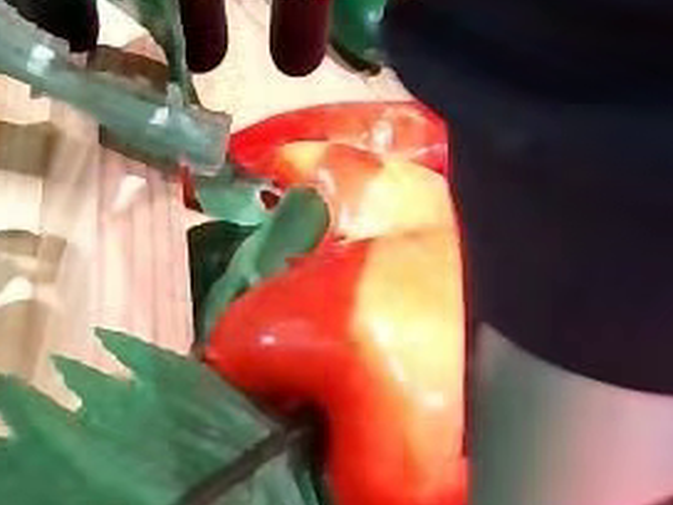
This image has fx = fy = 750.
dist pixel column 639, row 372 to pixel column 300, row 498 (metres) ... 0.054
pixel column 8, row 216 observed depth (metres) ... 0.148
depth gap pixel column 70, row 397 vs pixel column 639, row 372 (metres) ... 0.064
far object the carrots @ column 369, row 345 vs pixel column 565, row 323 ... carrots @ column 369, row 345
line length the carrots @ column 369, row 345 to pixel column 8, row 216 (metres) ... 0.086
pixel column 399, row 439 observed depth (metres) ... 0.105
camera range to pixel column 369, row 387 (metres) ... 0.105
pixel column 300, row 498 distance from lens (metres) ... 0.103
